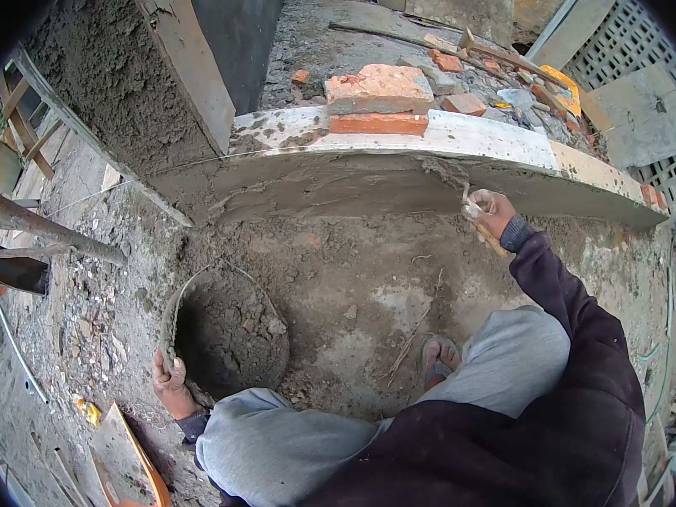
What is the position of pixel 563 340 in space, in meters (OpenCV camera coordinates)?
(0.270, 0.098, 0.210)

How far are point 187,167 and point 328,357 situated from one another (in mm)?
490

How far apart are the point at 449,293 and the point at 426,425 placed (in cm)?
43.0

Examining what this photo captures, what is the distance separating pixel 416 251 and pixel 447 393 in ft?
1.288

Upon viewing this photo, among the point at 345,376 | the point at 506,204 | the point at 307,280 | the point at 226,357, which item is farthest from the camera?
the point at 307,280

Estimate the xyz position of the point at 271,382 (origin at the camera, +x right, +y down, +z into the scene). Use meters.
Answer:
(-0.127, 0.239, 0.435)

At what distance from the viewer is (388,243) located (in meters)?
0.647

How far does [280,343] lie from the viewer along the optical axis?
1.584ft

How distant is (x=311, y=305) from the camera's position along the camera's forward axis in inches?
23.55

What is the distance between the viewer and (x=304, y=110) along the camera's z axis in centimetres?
40.2

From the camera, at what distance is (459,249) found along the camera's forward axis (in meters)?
0.661

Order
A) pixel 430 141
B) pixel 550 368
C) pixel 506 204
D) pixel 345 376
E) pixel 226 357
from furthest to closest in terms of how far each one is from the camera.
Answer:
pixel 345 376
pixel 226 357
pixel 430 141
pixel 506 204
pixel 550 368

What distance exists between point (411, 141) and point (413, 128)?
2.4 centimetres

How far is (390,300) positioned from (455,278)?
0.640 ft

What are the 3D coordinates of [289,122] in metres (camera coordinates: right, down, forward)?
(-0.083, -0.224, 0.397)

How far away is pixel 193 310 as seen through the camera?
0.472 meters

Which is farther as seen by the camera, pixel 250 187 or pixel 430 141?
pixel 250 187

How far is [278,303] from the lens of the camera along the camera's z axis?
58.0 cm

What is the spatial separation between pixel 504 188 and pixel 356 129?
387 millimetres

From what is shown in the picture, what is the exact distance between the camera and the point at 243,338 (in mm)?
481

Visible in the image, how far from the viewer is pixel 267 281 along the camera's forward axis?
616 mm

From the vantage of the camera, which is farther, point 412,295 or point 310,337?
point 412,295

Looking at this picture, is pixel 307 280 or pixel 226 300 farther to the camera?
pixel 307 280
